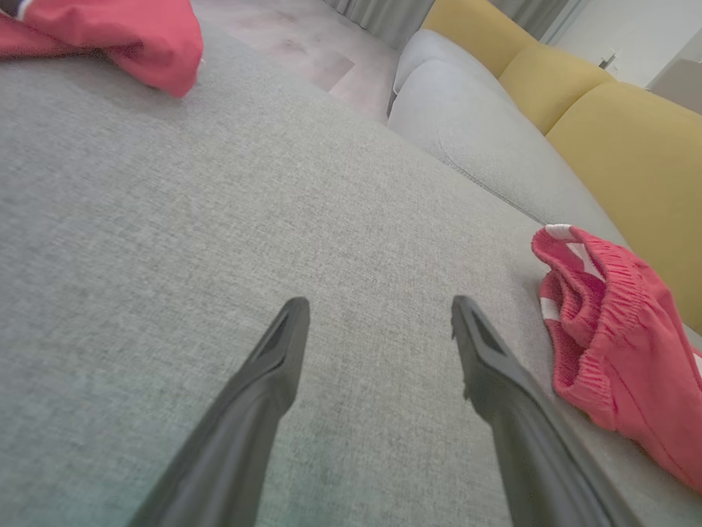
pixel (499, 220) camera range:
32cm
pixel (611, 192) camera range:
97cm
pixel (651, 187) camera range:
85cm
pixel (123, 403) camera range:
10cm
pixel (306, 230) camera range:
18cm
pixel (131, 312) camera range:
12cm
